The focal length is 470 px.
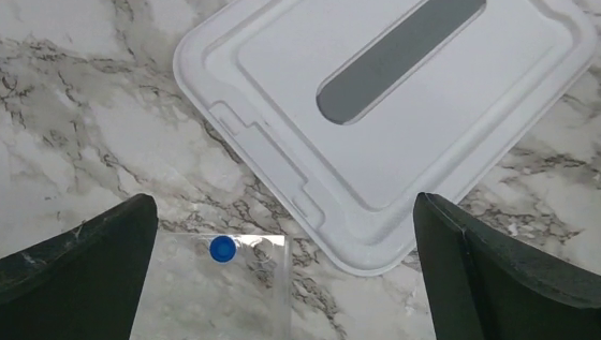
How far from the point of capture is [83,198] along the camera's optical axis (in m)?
0.307

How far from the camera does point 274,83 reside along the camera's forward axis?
0.323m

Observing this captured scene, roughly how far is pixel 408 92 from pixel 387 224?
96mm

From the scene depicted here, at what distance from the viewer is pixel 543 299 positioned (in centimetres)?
7.1

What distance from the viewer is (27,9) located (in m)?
0.326

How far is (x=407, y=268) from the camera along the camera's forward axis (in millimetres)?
326

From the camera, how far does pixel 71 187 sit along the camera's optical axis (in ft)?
1.010

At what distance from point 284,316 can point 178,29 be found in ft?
0.708

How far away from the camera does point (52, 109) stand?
315mm

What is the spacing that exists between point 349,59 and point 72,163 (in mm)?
203

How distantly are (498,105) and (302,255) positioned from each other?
0.183 m

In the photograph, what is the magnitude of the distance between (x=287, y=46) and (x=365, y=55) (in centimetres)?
5.7

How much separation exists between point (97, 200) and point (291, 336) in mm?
155

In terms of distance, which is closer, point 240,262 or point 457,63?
point 240,262

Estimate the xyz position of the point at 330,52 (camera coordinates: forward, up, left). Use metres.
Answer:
(0.332, 0.085, -0.021)

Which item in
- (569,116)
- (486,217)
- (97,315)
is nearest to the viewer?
(97,315)

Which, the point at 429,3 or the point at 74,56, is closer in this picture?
the point at 74,56

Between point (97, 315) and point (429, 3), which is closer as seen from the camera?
point (97, 315)

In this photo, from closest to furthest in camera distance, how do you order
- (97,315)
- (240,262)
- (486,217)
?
(97,315) → (240,262) → (486,217)

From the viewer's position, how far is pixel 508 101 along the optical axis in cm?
34.5

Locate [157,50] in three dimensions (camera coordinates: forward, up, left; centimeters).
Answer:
(33.2, 8.6, 10.3)

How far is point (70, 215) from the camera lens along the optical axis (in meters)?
0.305

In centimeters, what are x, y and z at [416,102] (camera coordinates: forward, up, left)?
(33.3, 4.9, -8.4)
